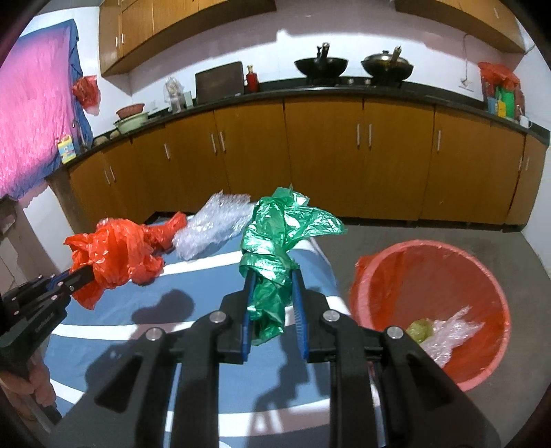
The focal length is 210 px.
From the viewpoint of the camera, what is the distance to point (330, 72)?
0.919 m

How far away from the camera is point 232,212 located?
1.392ft

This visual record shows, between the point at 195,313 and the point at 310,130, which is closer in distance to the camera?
the point at 195,313

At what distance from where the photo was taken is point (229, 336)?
0.070 meters

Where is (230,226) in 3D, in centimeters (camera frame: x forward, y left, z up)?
(40.4, 8.4, -0.3)

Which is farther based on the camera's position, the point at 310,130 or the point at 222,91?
the point at 222,91

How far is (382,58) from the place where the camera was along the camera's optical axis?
2.494 ft

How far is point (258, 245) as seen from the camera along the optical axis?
128 mm

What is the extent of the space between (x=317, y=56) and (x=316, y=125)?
446mm

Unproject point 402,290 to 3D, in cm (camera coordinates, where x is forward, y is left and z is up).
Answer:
(36.1, -26.3, -13.4)

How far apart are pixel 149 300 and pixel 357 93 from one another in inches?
41.44

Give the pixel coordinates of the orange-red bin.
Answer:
(482, 275)

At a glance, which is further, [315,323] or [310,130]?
[310,130]

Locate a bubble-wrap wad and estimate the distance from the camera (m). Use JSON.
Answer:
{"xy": [210, 231], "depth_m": 0.358}

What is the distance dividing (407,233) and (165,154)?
1.592 metres

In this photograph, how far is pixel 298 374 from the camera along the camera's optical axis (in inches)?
7.25

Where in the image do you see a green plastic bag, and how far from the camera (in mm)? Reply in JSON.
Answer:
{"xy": [279, 234], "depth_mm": 134}

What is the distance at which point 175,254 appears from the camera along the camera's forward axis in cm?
38.4

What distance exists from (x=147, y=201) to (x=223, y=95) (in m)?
1.012

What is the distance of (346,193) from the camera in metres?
1.089
